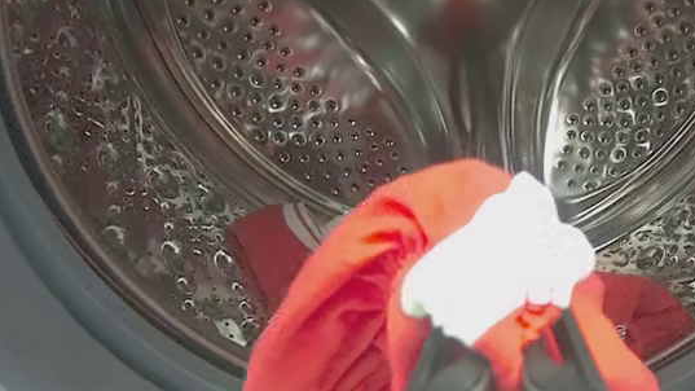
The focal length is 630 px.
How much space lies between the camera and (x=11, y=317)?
0.215m

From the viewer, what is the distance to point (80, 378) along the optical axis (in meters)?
0.220

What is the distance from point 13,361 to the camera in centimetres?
20.8

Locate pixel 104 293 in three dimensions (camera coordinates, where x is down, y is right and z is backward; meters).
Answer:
(0.035, -0.083, -0.244)

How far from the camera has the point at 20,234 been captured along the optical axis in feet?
0.762

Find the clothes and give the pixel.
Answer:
(341, 339)

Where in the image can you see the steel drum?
[289, 29]

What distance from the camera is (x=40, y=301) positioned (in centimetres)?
22.6

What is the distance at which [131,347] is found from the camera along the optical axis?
0.236 m

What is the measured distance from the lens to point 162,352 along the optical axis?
24.0 cm

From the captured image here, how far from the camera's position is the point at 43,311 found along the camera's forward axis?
0.737 ft
